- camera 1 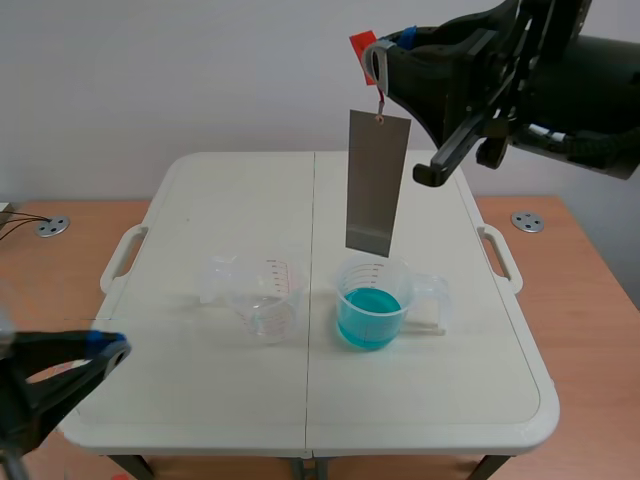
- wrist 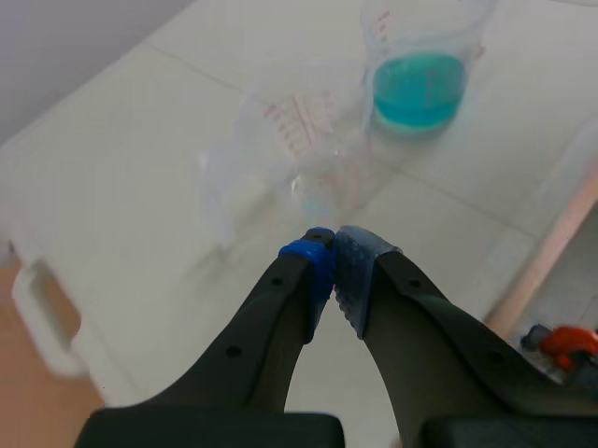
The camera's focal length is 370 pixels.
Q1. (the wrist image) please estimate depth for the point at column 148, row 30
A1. 659 millimeters

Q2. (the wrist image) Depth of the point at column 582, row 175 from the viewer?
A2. 270 millimeters

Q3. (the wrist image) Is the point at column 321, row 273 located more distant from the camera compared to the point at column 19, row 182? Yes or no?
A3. no

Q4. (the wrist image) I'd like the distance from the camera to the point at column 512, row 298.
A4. 242 millimeters

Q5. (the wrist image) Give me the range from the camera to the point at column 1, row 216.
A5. 407 millimeters

